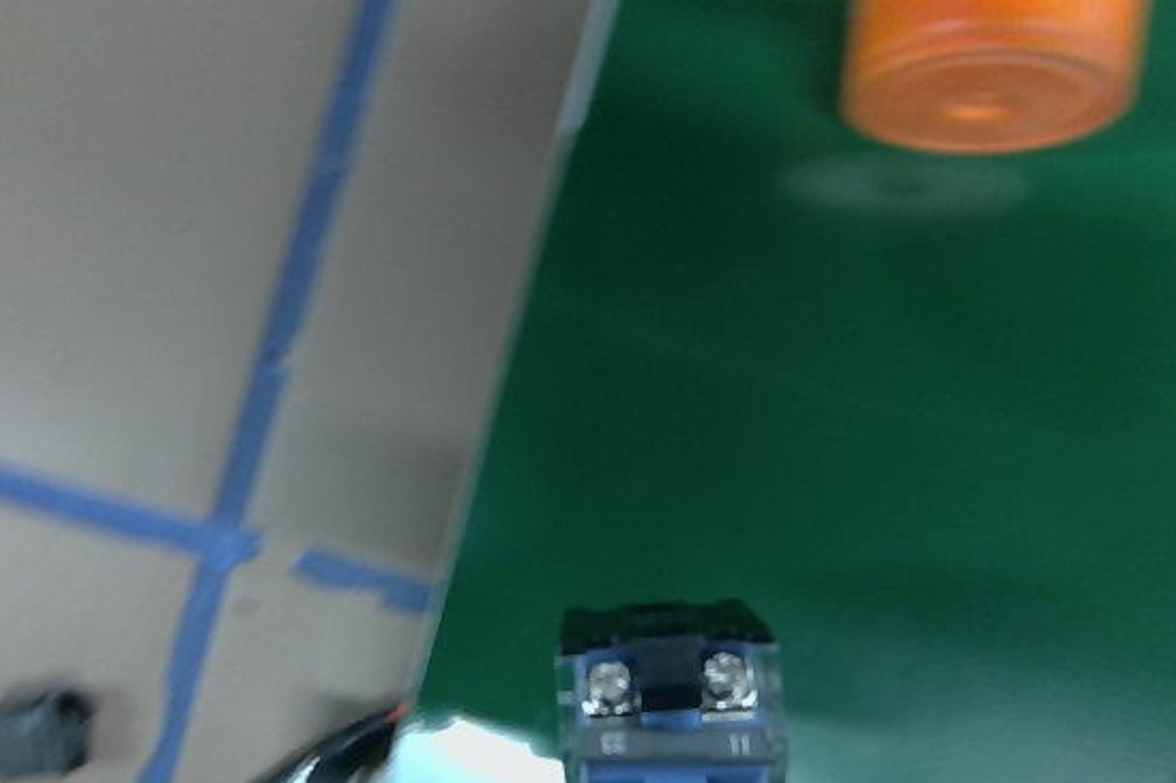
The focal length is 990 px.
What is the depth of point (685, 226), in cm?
19.3
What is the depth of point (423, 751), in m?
0.197
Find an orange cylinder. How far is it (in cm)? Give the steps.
Pixel: (951, 76)
Edge pixels: (844, 77), (1138, 77)
Size in pixels = 1138 − 844 = 294 px
Real size ≈ 5.1 cm
Depth = focal length × real size / size in pixels = 990 × 5.1 / 294 = 17.2 cm
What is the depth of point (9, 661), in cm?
27.4
